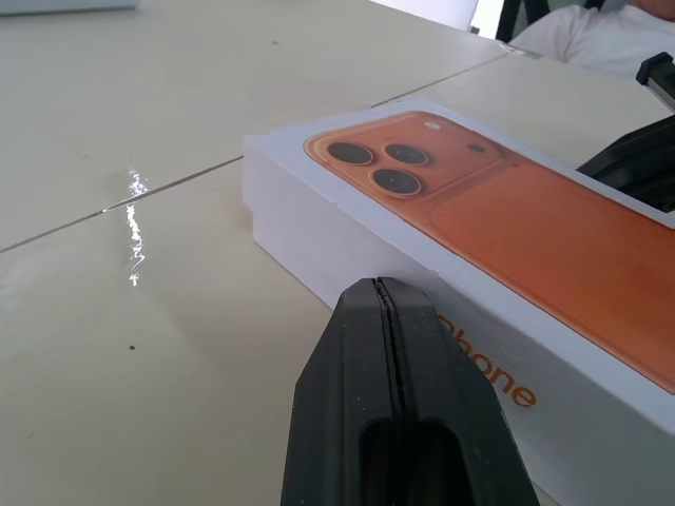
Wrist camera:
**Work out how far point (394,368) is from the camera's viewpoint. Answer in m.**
0.065 meters

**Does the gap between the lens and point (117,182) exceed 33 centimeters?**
no

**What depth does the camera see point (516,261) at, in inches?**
4.0 inches

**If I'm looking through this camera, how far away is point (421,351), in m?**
0.068 meters

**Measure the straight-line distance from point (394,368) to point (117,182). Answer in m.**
0.152 meters

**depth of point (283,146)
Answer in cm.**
13.0 centimeters

